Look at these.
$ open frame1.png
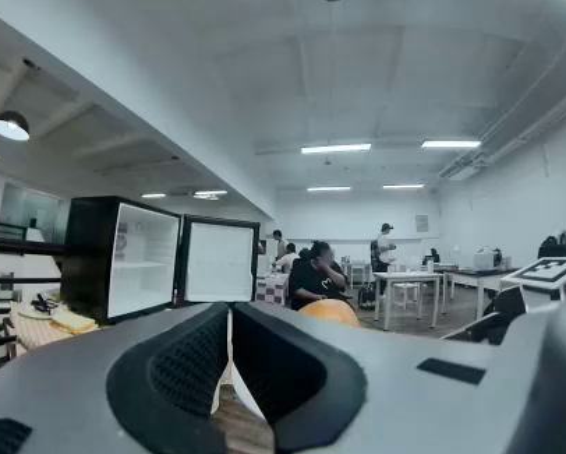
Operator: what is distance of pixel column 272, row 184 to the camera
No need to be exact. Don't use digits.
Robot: six hundred thirty-two centimetres
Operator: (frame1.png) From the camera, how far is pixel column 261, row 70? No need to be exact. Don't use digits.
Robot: two hundred seventy centimetres
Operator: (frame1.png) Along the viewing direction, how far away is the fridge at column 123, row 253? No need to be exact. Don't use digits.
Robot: eighty-four centimetres
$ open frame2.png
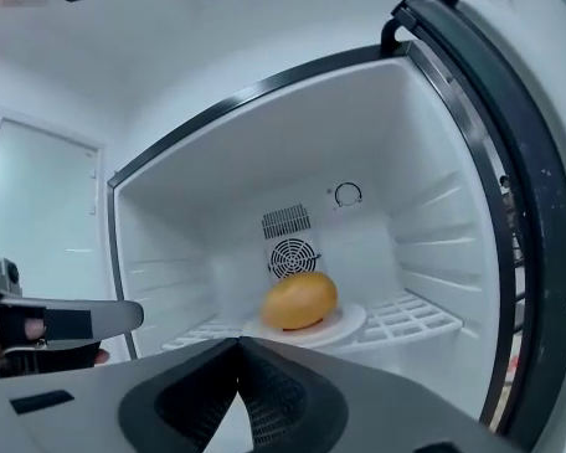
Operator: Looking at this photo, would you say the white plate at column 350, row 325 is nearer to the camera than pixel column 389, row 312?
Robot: yes
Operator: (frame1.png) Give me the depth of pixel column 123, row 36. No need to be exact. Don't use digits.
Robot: one hundred five centimetres
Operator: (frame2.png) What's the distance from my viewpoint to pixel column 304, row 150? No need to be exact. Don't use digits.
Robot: twenty-five centimetres
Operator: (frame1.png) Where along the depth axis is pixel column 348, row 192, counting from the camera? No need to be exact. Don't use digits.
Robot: six hundred forty-one centimetres
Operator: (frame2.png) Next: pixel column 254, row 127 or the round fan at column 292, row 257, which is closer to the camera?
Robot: pixel column 254, row 127
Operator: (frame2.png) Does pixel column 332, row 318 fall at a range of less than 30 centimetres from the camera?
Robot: yes
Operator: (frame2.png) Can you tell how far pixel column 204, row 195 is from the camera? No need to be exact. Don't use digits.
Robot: thirty centimetres
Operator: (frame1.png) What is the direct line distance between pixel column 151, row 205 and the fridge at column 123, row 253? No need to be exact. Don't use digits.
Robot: thirty-two centimetres
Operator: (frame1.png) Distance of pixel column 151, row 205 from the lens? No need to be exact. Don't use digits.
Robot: seventy-eight centimetres
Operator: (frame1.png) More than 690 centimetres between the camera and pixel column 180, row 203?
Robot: no
